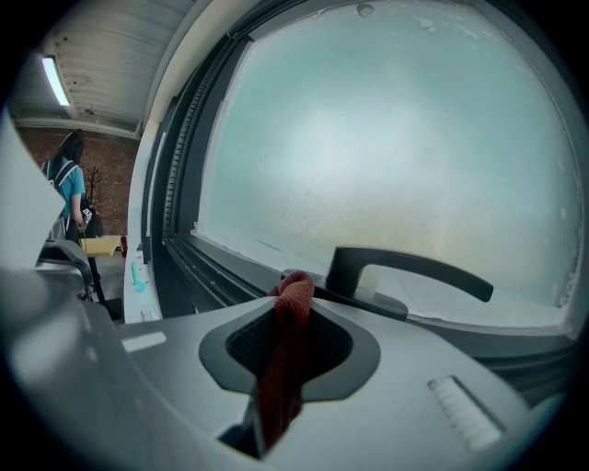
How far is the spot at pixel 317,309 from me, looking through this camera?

about 3.3 inches

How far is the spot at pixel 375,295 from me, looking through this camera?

about 4.1 inches

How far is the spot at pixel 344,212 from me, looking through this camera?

about 5.5 inches

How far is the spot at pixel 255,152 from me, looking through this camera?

about 8.5 inches

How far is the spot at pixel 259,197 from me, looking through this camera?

about 8.2 inches

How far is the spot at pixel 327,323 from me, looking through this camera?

about 2.9 inches

